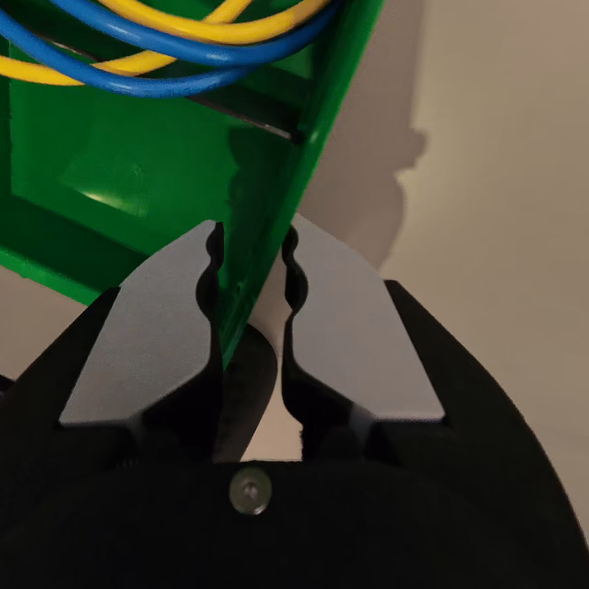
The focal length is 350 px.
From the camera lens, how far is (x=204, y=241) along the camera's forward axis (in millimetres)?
111

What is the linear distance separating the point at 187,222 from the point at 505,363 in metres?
0.22

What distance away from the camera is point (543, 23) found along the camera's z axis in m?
0.15

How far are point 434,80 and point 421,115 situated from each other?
16 millimetres

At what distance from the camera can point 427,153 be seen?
0.596 feet

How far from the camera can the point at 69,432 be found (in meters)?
0.06

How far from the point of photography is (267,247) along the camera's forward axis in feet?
0.40

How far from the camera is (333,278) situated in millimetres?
100

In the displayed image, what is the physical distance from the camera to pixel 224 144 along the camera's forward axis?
184 millimetres

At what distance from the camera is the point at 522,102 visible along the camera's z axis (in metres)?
0.16

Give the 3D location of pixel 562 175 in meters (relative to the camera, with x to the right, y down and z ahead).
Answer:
(0.128, -0.059, 0.179)

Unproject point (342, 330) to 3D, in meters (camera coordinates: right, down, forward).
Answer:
(0.011, 0.007, 0.085)

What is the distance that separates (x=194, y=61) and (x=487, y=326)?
0.22 metres

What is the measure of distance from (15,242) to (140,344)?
0.19 metres

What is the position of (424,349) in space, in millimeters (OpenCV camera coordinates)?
(27, 11, 83)

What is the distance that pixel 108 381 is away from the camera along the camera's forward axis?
0.227 ft
